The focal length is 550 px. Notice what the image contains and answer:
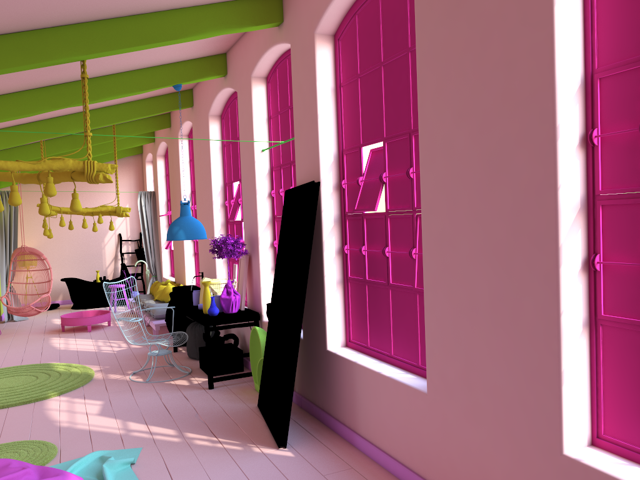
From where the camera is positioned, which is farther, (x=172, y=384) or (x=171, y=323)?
(x=171, y=323)

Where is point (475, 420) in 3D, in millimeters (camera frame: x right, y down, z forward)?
(906, 1010, 3220)

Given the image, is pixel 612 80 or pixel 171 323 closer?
pixel 612 80

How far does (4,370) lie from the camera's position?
7358 mm

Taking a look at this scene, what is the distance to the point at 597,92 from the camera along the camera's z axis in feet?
8.58

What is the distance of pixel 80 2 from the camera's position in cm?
427

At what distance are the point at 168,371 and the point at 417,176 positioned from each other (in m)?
4.67

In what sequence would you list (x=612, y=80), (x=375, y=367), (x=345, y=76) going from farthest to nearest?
(x=345, y=76) → (x=375, y=367) → (x=612, y=80)

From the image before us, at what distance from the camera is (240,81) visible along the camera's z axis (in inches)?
268

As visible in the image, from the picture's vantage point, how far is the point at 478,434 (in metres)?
3.21

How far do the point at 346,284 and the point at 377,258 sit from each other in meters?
0.60

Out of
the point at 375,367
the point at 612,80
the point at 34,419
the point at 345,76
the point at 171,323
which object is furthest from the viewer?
the point at 171,323

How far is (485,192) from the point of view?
3.04 m

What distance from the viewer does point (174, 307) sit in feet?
24.6

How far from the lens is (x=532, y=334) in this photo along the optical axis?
2.79m

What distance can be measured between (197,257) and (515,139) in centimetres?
838

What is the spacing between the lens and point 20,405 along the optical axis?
6002 millimetres

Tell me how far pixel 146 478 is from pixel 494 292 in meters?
2.93

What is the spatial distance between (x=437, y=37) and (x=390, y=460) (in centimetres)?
292

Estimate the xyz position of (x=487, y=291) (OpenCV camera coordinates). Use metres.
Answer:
(0.93, 0.25, 3.07)

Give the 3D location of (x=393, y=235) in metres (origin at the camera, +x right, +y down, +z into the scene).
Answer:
(0.57, -0.09, 4.30)

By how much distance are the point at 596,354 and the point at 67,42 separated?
458 centimetres

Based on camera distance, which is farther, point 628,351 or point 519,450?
point 519,450
